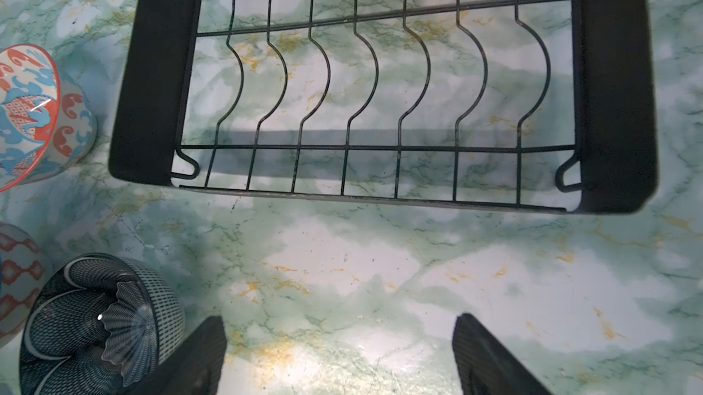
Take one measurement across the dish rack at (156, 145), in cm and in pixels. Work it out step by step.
Actual span ≈ 29.2 cm
Edge pixels: (126, 64), (651, 64)
Apparent span = 651 - 126 = 525 px
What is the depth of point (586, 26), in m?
0.172
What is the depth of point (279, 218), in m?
0.227
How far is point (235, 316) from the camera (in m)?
0.223
